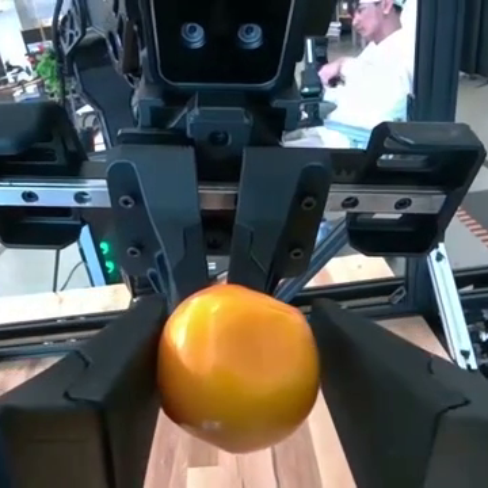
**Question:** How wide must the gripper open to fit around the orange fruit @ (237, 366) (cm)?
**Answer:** 3.2 centimeters

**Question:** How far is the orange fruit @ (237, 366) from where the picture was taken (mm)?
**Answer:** 78 millimeters

